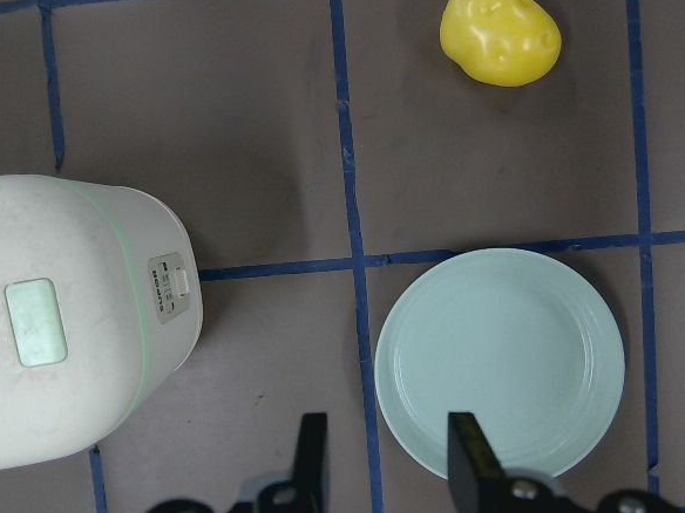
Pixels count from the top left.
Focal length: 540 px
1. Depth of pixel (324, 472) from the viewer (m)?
0.137 meters
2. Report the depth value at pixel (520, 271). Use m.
0.436 meters
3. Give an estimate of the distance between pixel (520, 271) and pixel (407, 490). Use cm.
21.5 centimeters
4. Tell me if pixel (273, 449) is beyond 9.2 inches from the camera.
Yes
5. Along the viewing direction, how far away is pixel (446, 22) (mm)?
405 millimeters
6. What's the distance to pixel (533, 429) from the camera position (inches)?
18.0 inches
